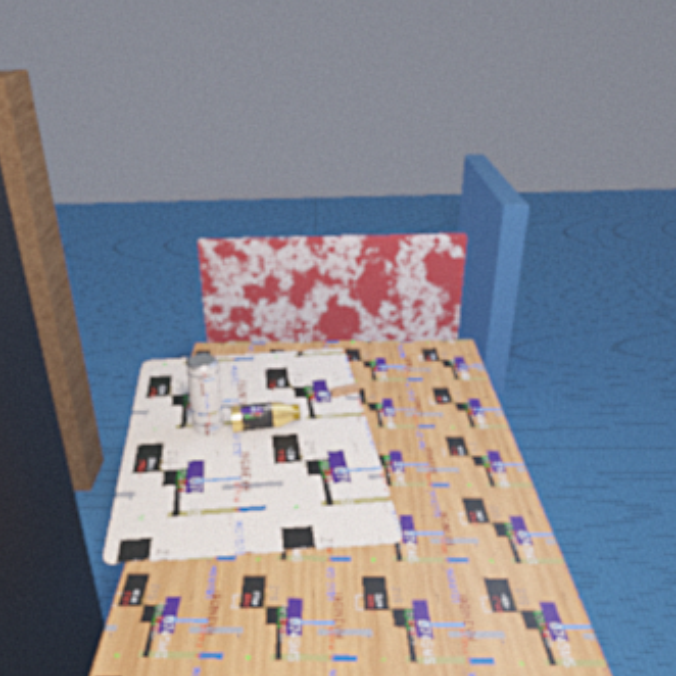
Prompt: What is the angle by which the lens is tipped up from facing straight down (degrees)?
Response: ~62 deg

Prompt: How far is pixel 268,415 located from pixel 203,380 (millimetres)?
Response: ~127 millimetres

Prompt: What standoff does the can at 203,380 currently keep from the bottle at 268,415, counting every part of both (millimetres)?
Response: ~13 millimetres

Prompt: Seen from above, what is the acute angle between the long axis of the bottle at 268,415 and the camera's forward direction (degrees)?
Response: ~77 deg

